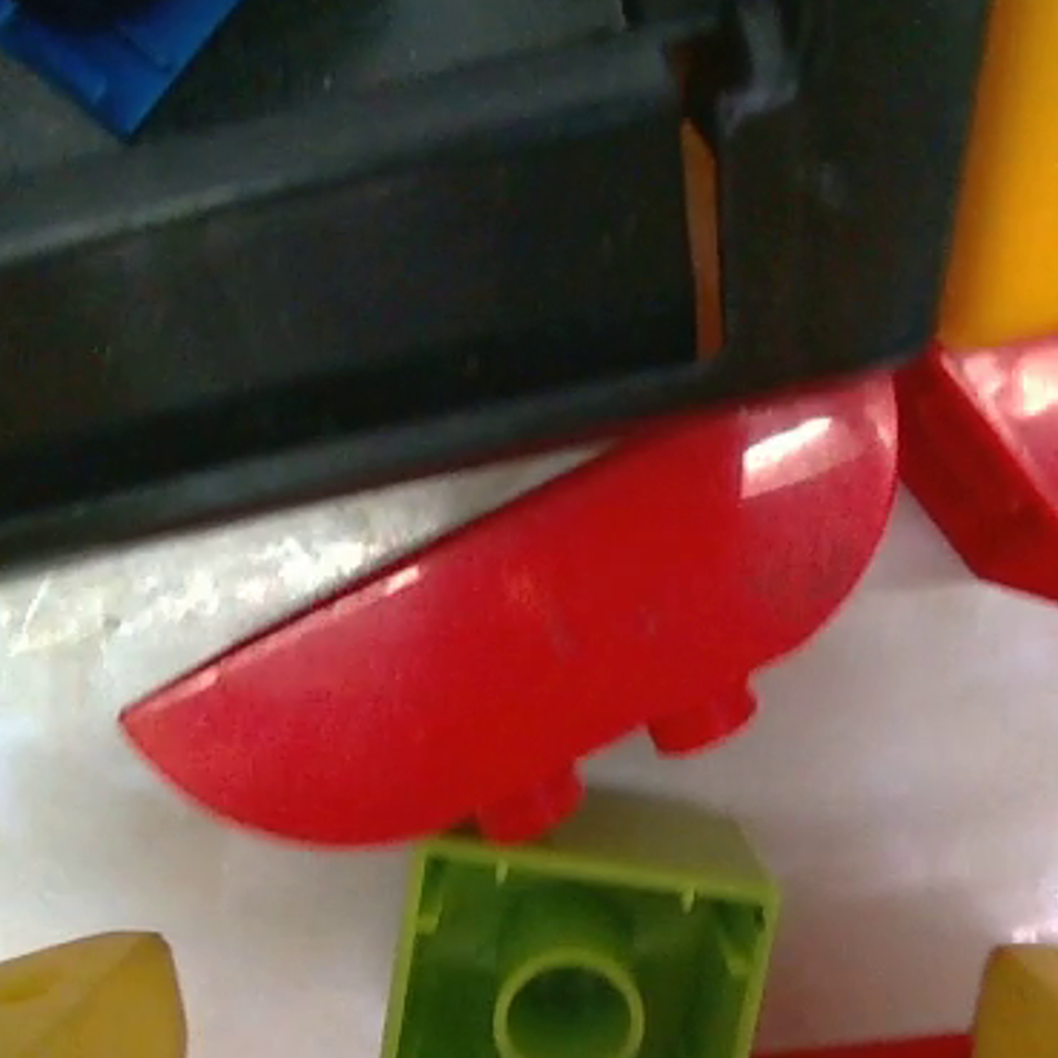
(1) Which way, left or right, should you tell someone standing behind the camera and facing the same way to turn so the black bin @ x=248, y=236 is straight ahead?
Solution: left
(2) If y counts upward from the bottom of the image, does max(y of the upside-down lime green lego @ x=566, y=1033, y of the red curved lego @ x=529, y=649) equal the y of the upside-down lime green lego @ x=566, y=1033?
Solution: no
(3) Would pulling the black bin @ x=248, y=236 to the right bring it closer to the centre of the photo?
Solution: yes
